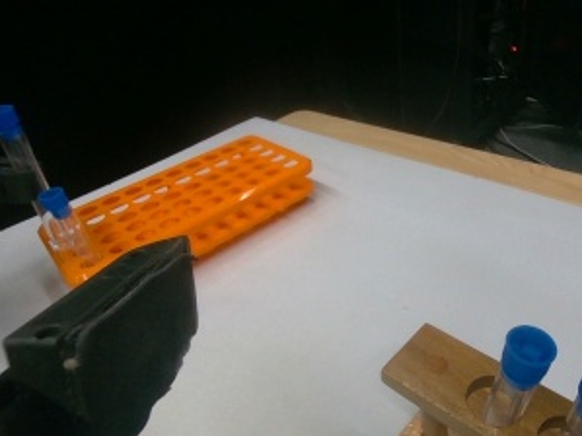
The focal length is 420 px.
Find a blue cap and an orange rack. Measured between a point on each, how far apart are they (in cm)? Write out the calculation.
Blue cap: at (528, 355), depth ≈ 14.1 cm
Orange rack: at (211, 197), depth ≈ 40.3 cm
Difference in the image plane ≈ 20.9 cm
Depth difference = 40.3 - 14.1 = 26.2 cm
Distance = √(difference in the image plane² + depth difference²) = √(20.9² + 26.2²) = 33.5 cm
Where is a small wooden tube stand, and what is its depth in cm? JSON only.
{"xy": [438, 372], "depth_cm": 18.0}
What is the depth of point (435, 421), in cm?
20.3
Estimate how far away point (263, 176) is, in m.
0.426
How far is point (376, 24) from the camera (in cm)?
156.3
